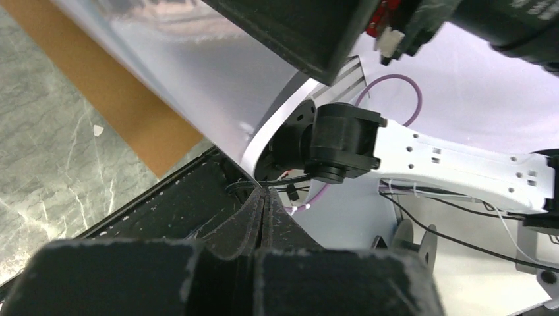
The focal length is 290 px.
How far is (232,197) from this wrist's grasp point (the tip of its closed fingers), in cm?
22.1

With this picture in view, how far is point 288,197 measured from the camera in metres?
0.43

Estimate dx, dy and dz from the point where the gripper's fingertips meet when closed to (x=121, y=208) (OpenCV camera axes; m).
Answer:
(-0.145, 0.029, 0.122)

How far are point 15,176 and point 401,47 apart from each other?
0.28 metres

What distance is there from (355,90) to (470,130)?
8.70 inches

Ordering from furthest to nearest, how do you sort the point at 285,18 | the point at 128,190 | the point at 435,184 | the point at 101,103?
1. the point at 435,184
2. the point at 128,190
3. the point at 101,103
4. the point at 285,18

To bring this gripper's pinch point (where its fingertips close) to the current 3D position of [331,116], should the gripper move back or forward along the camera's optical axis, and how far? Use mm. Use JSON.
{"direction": "forward", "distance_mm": 161}

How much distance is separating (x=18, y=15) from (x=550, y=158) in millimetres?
515

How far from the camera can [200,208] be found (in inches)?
13.00

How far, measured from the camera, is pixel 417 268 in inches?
1.28

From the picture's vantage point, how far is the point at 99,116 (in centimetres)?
25.6

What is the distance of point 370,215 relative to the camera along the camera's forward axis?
631mm

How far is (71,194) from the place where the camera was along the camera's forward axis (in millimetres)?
243

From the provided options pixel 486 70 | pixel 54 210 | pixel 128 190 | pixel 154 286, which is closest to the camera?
pixel 154 286

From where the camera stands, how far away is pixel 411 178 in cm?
31.1

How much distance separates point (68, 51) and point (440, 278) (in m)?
1.17

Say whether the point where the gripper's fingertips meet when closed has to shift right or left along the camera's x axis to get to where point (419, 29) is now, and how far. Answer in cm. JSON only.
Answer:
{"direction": "right", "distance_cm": 5.3}

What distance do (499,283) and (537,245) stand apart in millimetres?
425

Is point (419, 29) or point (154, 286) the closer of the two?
point (154, 286)

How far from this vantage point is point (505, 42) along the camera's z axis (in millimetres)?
109

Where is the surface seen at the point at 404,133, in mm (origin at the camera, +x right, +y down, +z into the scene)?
(135, -28, 304)

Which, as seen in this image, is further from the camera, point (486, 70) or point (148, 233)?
point (486, 70)

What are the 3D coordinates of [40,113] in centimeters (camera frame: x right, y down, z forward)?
(-19.2, -3.7, 22.7)

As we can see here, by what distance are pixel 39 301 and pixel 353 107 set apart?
0.998 ft

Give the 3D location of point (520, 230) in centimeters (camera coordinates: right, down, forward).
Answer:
(45.9, 13.5, 53.4)

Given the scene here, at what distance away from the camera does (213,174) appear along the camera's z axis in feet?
1.12
